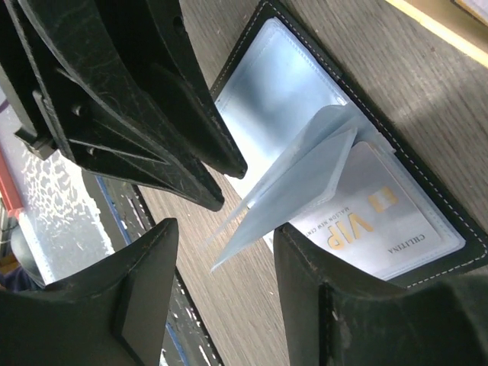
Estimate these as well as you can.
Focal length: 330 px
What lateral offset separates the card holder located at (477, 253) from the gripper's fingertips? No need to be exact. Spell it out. ten centimetres right
